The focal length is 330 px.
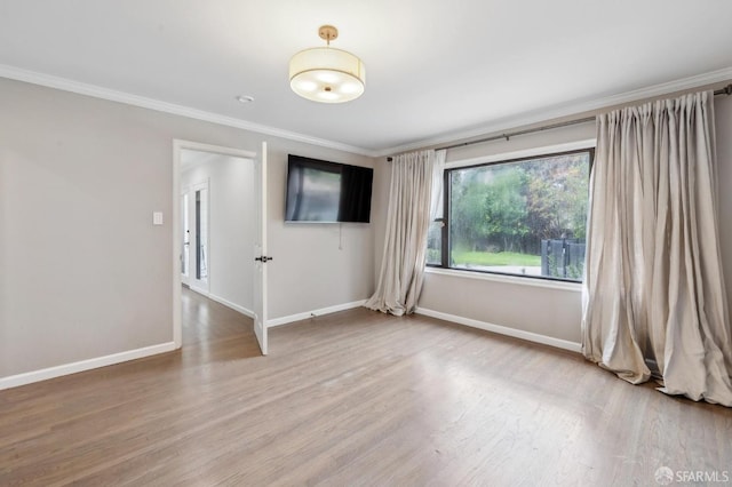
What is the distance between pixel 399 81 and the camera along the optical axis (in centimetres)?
276

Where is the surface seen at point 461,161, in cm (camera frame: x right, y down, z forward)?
(121, -104, 423)

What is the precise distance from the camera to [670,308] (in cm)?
256

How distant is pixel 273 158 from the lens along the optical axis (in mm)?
4160

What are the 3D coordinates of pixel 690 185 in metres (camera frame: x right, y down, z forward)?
(2.51, -0.45, 2.58)

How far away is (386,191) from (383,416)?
3.51 m

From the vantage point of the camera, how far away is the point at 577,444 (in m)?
1.92

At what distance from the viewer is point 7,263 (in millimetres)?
2547

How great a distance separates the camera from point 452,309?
438 centimetres

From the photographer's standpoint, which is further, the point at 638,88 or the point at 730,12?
the point at 638,88

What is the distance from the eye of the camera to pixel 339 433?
202cm

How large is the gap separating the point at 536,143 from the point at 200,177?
213 inches

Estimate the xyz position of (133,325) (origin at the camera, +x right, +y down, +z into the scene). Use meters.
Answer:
(-2.18, 0.77, 3.12)

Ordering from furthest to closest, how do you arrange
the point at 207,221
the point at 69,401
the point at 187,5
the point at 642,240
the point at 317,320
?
the point at 207,221, the point at 317,320, the point at 642,240, the point at 69,401, the point at 187,5

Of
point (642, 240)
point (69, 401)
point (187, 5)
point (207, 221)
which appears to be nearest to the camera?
point (187, 5)

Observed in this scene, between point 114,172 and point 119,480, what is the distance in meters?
2.48

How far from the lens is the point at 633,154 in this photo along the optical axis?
288 centimetres

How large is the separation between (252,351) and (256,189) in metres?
1.71

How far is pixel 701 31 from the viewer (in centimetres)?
206

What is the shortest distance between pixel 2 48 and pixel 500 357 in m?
4.55

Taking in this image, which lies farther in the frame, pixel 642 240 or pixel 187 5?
pixel 642 240

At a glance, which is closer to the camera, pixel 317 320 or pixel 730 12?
pixel 730 12

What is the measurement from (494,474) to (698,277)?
2.22m
